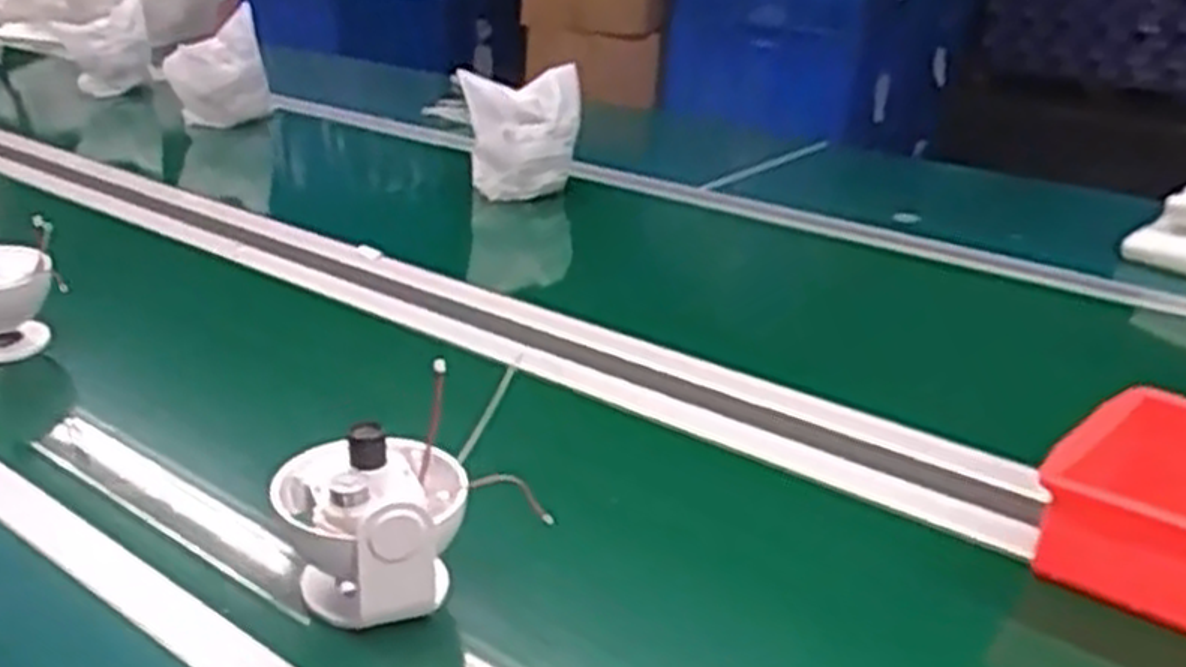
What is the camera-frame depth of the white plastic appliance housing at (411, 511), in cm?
71.7
